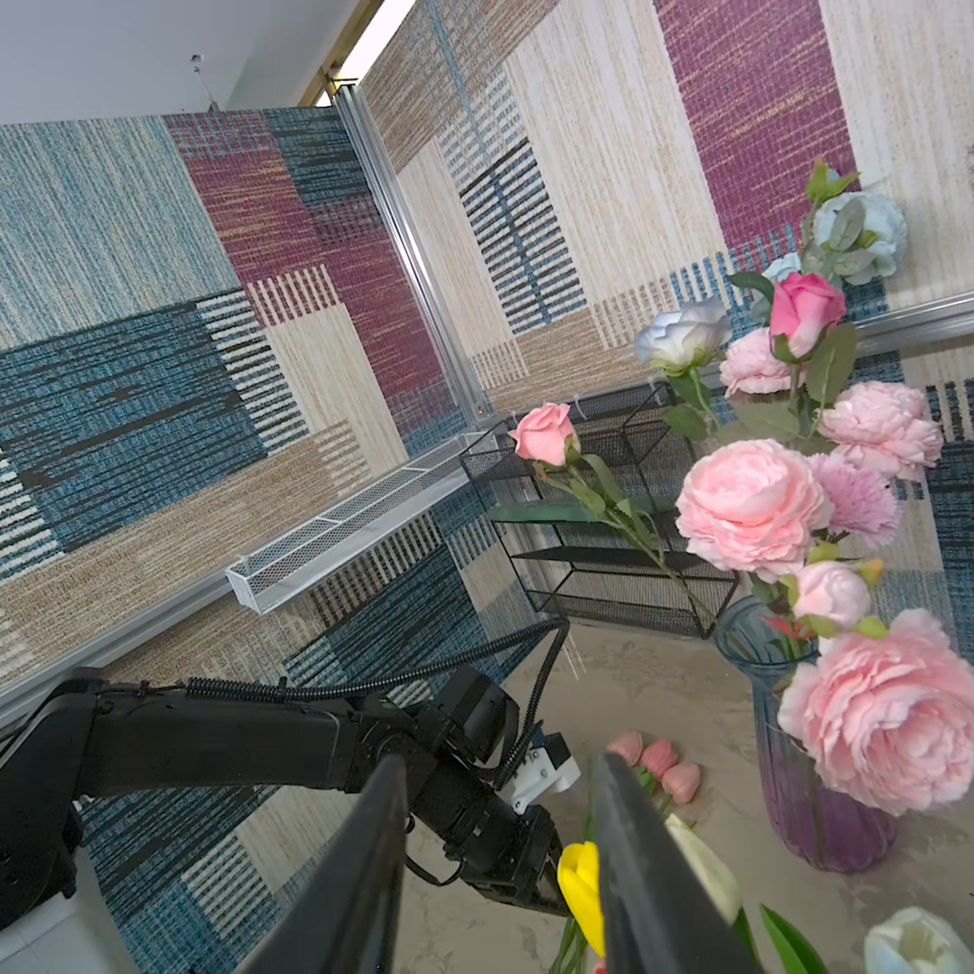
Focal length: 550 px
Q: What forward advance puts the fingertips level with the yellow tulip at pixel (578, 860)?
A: 3.5 inches
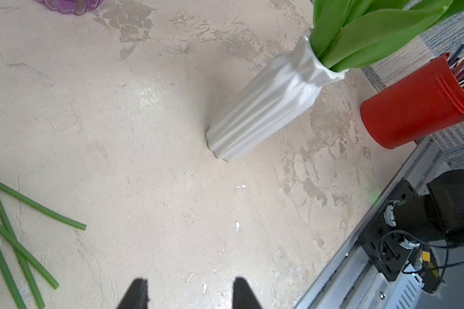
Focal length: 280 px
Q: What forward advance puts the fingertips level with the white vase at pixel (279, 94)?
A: 7.6 inches
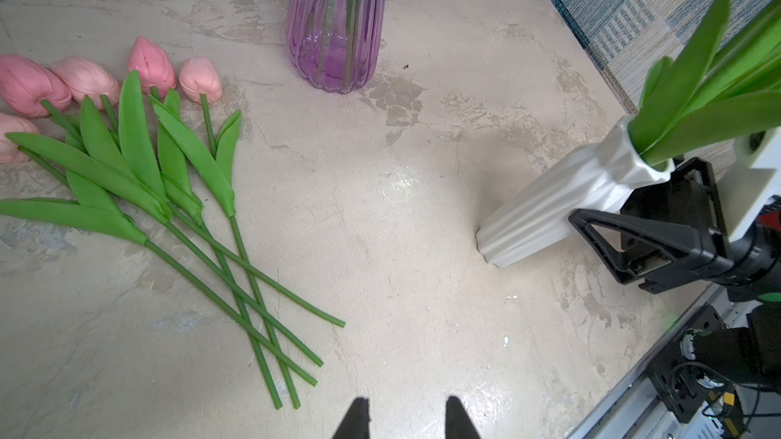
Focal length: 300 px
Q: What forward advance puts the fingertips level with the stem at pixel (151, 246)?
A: 6.0 inches
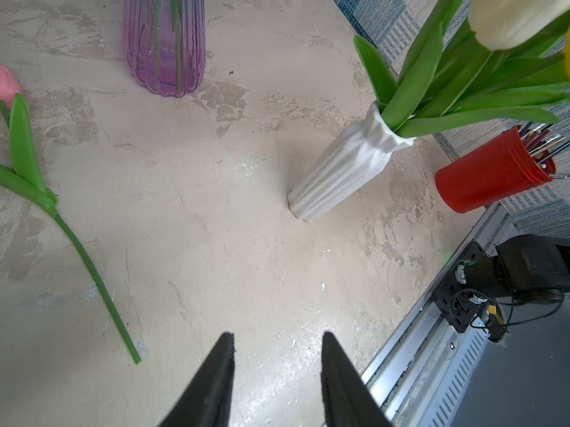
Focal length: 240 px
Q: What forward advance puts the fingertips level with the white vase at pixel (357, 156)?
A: 6.9 inches
